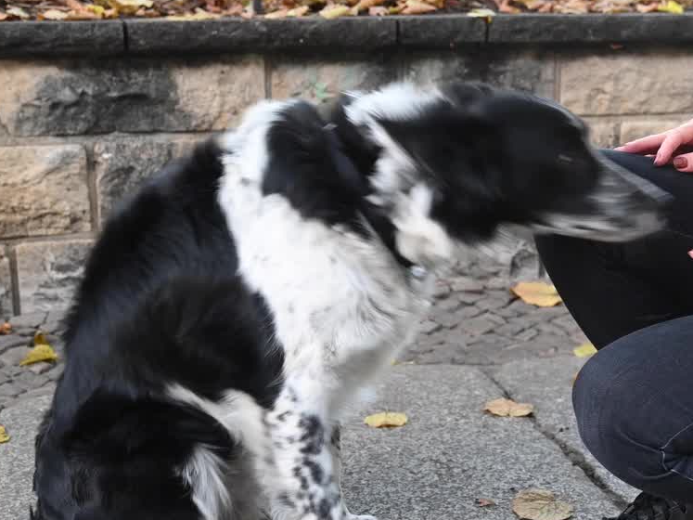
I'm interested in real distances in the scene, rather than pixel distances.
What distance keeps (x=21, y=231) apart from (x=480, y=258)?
2614 millimetres

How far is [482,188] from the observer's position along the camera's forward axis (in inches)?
82.4

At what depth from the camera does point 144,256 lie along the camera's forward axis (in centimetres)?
237

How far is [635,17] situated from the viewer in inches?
175

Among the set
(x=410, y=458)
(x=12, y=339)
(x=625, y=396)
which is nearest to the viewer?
(x=625, y=396)

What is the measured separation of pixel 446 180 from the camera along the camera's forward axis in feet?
6.89

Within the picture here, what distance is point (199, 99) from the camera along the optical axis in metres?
4.33

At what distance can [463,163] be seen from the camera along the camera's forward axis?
209cm

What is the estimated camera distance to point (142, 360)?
2307 mm

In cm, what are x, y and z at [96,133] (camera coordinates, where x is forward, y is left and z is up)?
(430, 97, 50)

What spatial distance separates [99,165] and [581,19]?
2.04 m

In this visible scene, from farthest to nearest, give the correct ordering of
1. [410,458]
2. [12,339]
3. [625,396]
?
[12,339] → [410,458] → [625,396]

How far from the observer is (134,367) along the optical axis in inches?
90.6

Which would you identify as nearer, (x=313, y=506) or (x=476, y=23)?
(x=313, y=506)

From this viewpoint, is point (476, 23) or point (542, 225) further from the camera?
point (476, 23)

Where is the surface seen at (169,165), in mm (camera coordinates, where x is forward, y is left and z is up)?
(2528, 408, 217)

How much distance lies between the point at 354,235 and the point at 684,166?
842mm

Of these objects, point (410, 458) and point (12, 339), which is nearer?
point (410, 458)

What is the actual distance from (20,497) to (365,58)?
231 cm

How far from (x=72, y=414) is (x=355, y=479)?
2.96 ft

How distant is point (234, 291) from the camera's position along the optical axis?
7.35 feet

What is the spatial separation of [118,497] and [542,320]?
237 cm

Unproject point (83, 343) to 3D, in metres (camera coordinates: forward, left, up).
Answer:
(2.38, 0.57, -0.18)
